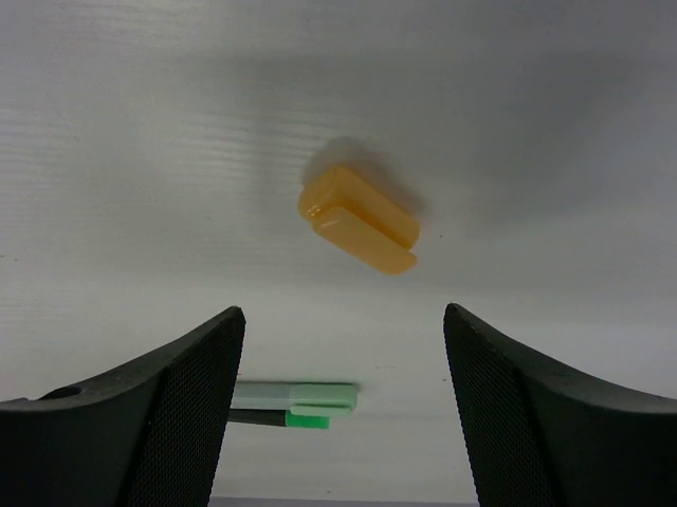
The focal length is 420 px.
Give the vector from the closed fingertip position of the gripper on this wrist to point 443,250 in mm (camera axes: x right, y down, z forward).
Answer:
(42, -20, 19)

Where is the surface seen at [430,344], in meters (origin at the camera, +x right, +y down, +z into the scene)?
(0.049, 0.052, 0.239)

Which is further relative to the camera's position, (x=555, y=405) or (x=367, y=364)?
(x=367, y=364)

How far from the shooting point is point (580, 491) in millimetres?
66

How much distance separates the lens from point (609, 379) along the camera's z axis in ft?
0.906

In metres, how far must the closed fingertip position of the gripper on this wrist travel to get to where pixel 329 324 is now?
0.074

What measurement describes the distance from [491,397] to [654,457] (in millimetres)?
48

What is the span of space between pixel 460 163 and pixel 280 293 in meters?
0.105

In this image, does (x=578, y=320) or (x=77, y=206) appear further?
(x=578, y=320)

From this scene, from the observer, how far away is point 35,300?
208 millimetres

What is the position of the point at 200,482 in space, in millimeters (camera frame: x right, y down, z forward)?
(-36, 57, 104)

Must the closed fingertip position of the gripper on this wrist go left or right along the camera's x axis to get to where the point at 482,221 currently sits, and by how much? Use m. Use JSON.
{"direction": "right", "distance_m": 0.053}

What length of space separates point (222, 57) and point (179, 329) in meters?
0.165

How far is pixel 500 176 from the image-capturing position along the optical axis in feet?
0.447

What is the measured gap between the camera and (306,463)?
51.9 centimetres

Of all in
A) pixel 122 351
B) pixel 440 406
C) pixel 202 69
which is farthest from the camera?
pixel 440 406

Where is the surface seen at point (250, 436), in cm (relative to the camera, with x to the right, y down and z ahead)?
(-9.5, 18.3, 41.6)

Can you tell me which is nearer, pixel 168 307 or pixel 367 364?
pixel 168 307

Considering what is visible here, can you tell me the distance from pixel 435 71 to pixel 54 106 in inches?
4.26

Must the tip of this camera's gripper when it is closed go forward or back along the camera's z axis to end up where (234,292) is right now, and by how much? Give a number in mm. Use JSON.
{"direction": "forward", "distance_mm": 48}

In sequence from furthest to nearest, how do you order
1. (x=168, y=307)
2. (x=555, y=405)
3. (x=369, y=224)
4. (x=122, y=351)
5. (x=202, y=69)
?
(x=122, y=351), (x=168, y=307), (x=369, y=224), (x=202, y=69), (x=555, y=405)

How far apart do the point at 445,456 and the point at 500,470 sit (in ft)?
1.405

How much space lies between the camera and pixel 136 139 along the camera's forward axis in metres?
0.127

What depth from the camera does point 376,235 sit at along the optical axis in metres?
0.134

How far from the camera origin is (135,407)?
73 mm

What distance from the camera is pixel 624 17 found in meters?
0.096

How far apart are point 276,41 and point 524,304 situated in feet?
0.533
